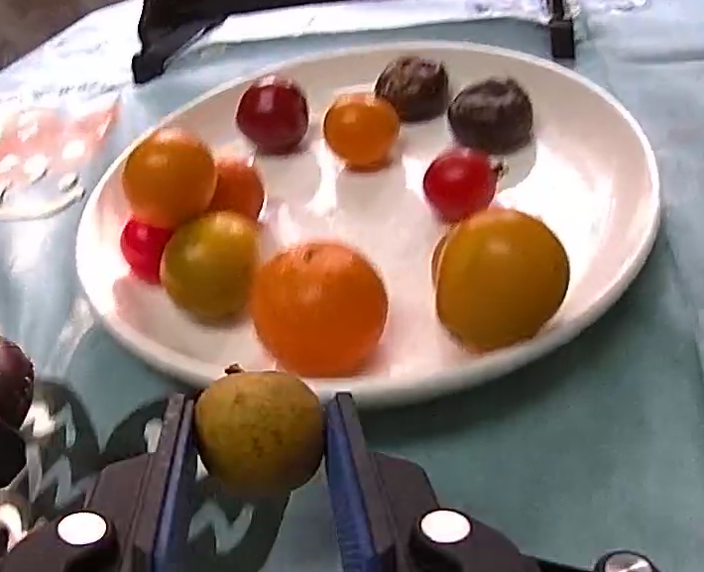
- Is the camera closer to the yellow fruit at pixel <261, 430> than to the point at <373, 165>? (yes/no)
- yes
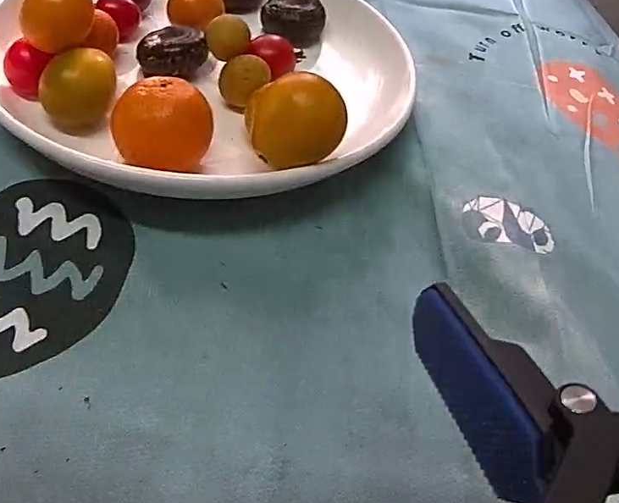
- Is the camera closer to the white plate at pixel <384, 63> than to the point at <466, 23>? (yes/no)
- yes
